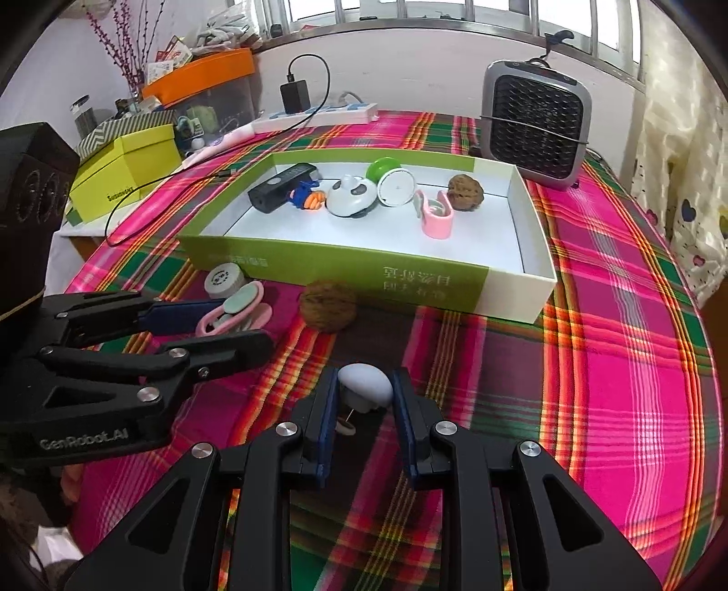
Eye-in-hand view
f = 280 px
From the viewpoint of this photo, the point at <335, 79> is 19.2 inches away.
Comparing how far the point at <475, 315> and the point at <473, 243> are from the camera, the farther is the point at <473, 243>.
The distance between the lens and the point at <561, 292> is 5.9 inches.
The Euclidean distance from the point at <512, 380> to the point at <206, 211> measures 9.4 inches.
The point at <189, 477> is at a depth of 2.1 inches.
